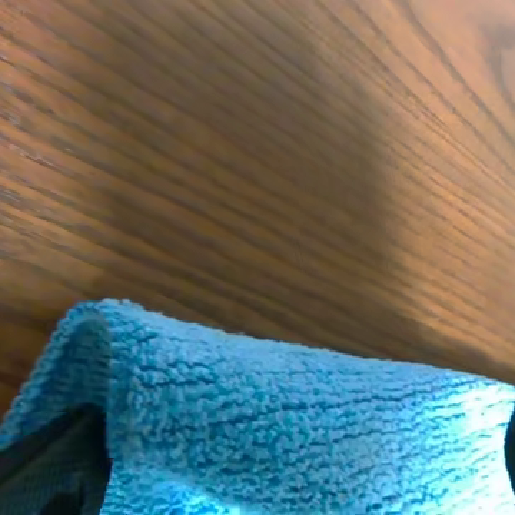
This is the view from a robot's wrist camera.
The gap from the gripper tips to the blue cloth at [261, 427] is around 0.010 meters.
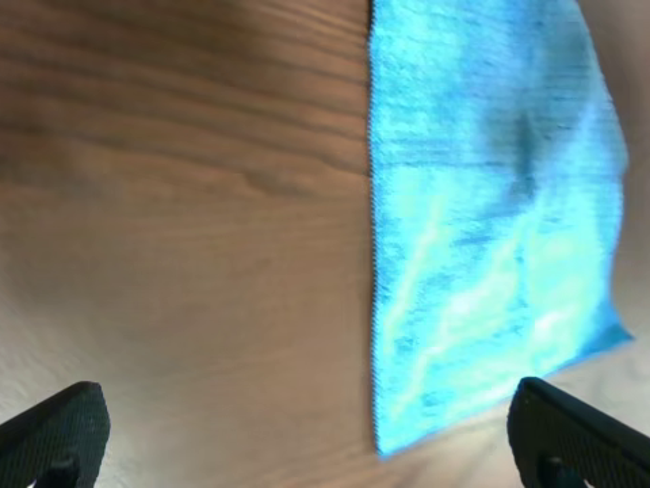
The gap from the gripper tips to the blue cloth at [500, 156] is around 0.265 meters.
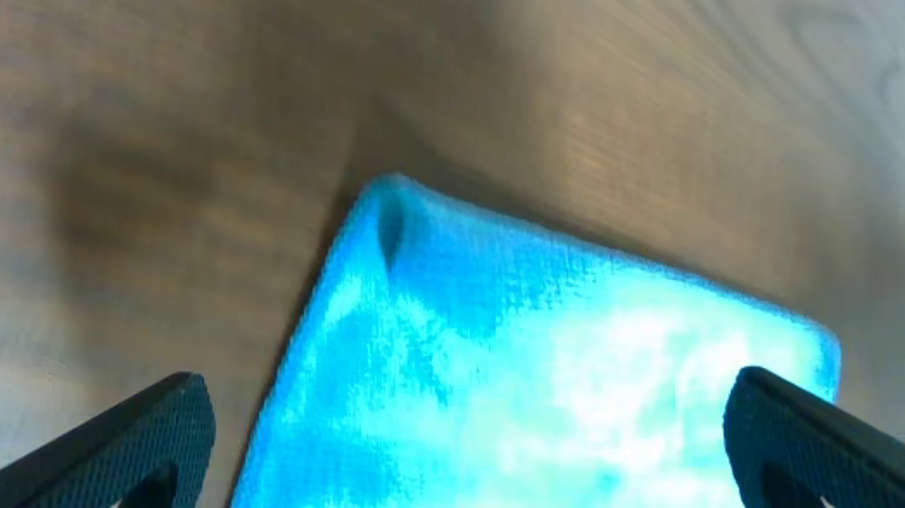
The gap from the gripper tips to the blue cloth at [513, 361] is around 0.107 meters.
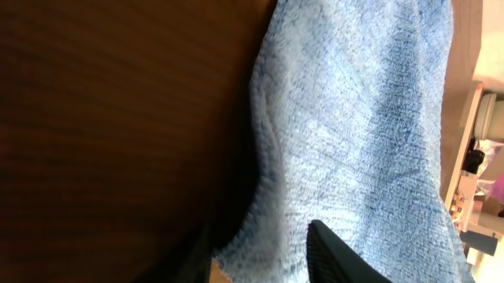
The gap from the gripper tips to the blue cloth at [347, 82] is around 0.100 meters.
